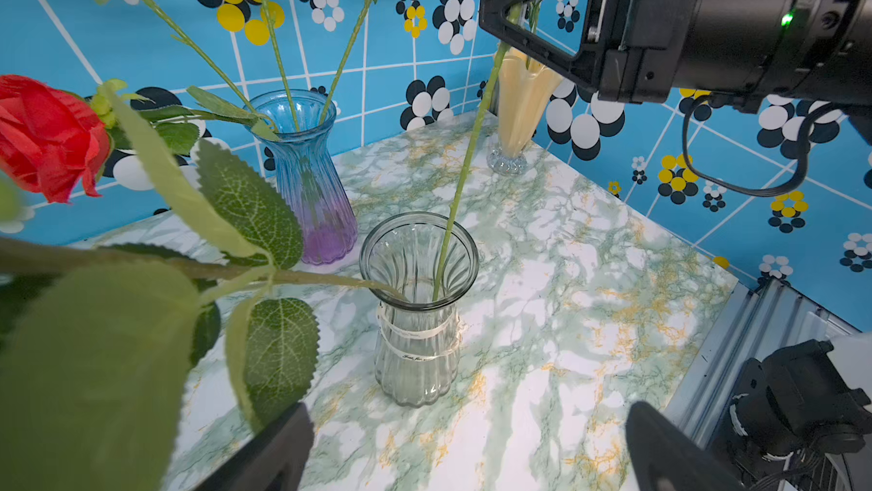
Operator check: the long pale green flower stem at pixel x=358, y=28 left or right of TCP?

Left.

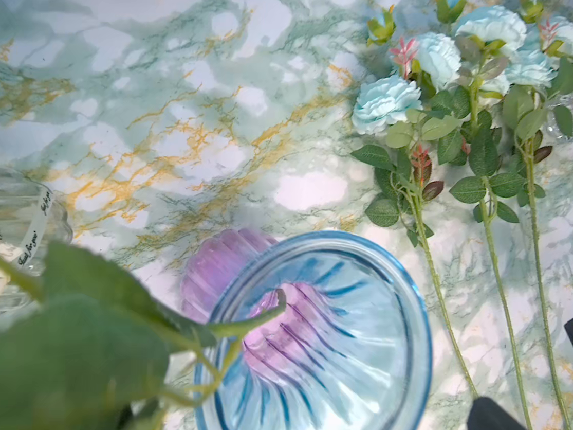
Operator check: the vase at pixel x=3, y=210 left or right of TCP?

Left.

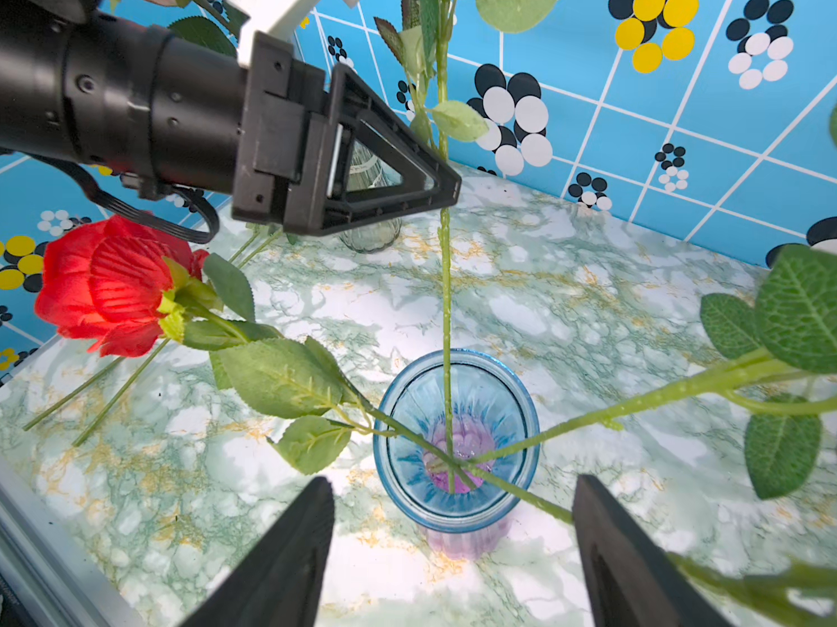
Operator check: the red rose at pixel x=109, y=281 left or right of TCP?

Left.

